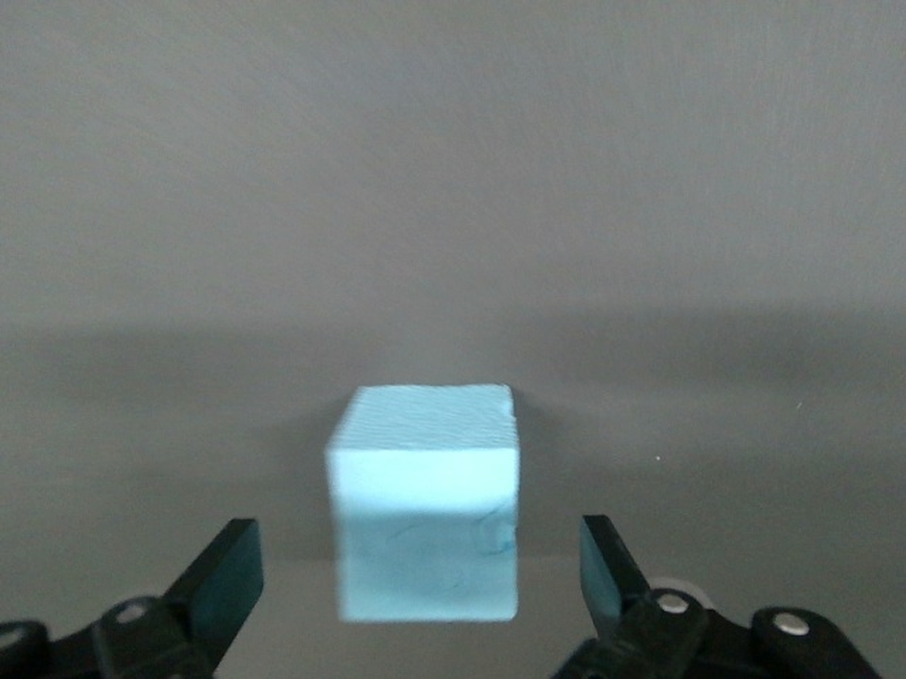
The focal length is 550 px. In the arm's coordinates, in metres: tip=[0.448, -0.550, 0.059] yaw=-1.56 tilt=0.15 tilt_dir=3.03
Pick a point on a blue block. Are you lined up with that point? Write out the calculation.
Blue block: at (422, 459)
Going straight down, the gripper lands at: (425, 534)
Offset right in the image: about -0.001 m
Offset up in the image: about 0.026 m
Image right, in the arm's axes = (cos(yaw), sin(yaw)) = (cos(-1.56), sin(-1.56)) = (0.011, -1.000)
Image up, in the arm's axes = (-sin(yaw), cos(yaw)) = (1.000, 0.011)
Move = offset right * image right + offset up * image up = -0.001 * (0.011, -1.000) + 0.026 * (1.000, 0.011) = (0.026, 0.001) m
Goal = tip + move = (0.448, -0.550) + (0.026, 0.001) = (0.474, -0.549) m
Length of the move = sqrt(0.026^2 + 0.001^2) = 0.026 m
Lined up (within 0.02 m)? 0.026 >= 0.02, so no
